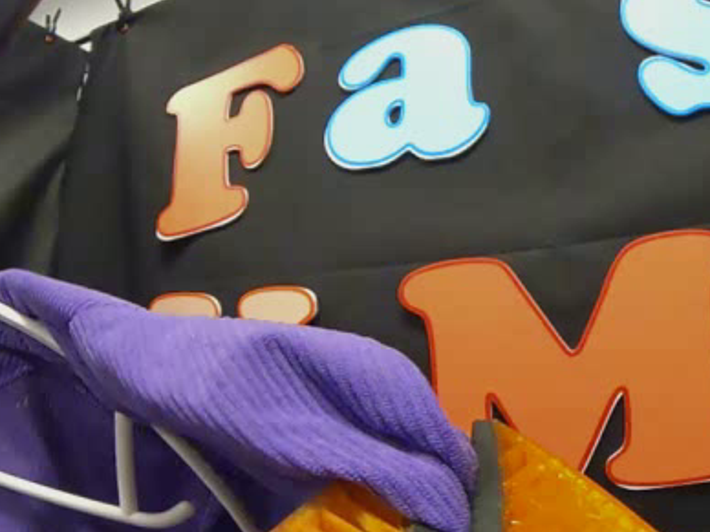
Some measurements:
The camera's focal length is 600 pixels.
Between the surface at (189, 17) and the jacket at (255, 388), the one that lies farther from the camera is the surface at (189, 17).
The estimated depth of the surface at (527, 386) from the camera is 611mm.
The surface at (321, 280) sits 779mm from the camera.
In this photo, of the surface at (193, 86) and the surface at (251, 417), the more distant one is the surface at (193, 86).
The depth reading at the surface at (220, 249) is 895mm.
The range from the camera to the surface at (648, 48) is 623mm.
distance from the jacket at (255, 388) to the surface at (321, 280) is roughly 658mm
